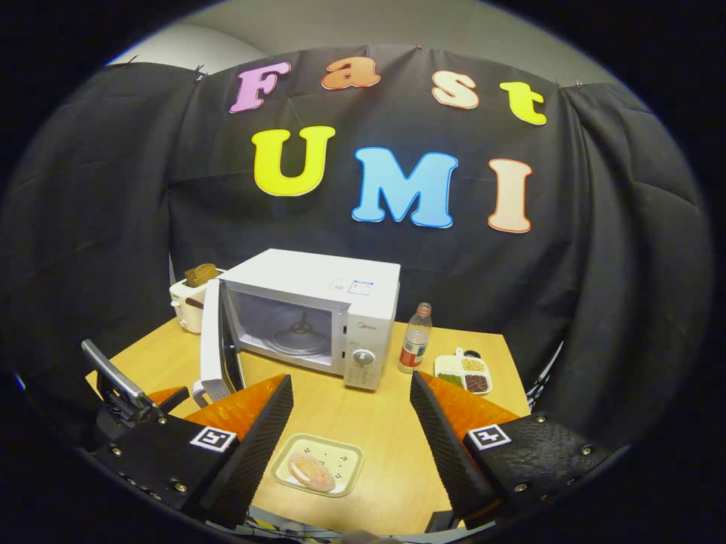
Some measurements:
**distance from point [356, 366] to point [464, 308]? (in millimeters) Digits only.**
522

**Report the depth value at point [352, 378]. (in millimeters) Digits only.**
476

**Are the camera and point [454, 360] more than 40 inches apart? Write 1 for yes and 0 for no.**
0

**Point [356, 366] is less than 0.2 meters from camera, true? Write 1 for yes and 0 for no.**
0

